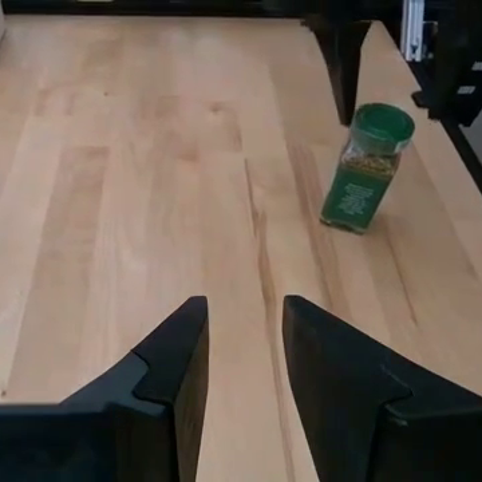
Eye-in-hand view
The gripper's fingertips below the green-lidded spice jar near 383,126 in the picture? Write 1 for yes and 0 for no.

1

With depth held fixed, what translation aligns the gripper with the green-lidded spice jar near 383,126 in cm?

right: 12.3; up: 3.0

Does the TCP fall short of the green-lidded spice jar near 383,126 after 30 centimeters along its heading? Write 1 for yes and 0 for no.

0

